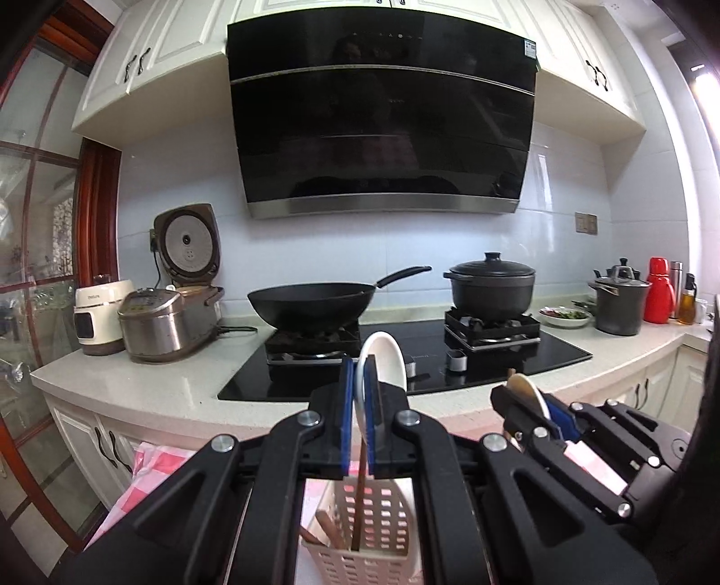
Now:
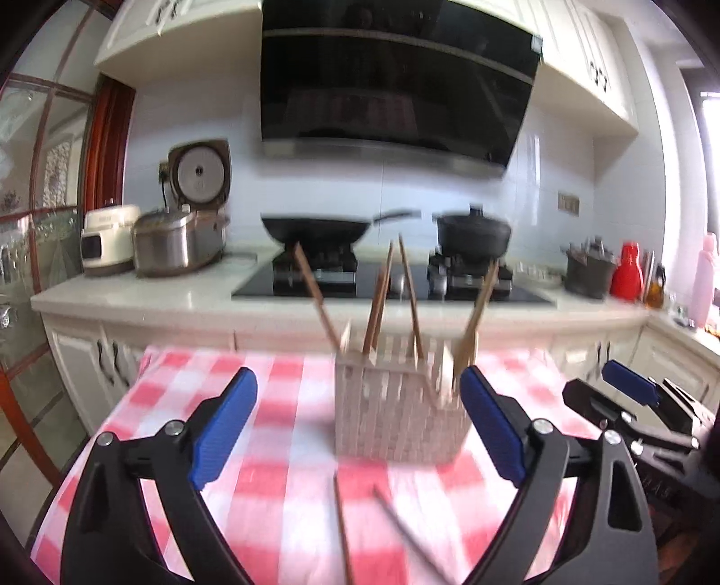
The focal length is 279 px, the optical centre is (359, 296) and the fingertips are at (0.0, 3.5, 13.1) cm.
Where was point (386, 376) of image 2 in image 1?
[371, 560]
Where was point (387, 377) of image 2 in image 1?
[373, 561]
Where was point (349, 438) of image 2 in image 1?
out of view
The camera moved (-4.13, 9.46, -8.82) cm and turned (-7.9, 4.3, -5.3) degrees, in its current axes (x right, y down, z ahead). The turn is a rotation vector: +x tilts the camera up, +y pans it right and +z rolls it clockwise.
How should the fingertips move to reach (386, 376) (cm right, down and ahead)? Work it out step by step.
Match in image 1: (371, 560)
Lens distortion: too large to triangulate
Depth: about 23.9 cm
Right of the camera: about 2.5 cm
Down from the camera: about 7.1 cm
From the fingertips = (right, down, depth) - fingertips = (2.5, 7.1, 23.9) - (0.0, 3.5, 13.1) = (2.5, 3.6, 10.8) cm
Is that point where the fingertips would close? no
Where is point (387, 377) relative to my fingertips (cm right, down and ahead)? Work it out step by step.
Match in image 1: (373, 561)
Lens distortion: too large to triangulate
Depth: about 24.0 cm
Right of the camera: about 2.6 cm
Down from the camera: about 7.3 cm
From the fingertips = (right, down, depth) - fingertips = (2.6, 7.3, 24.0) - (0.0, 3.5, 13.1) = (2.6, 3.8, 10.9) cm
Is that point where the fingertips would close? no
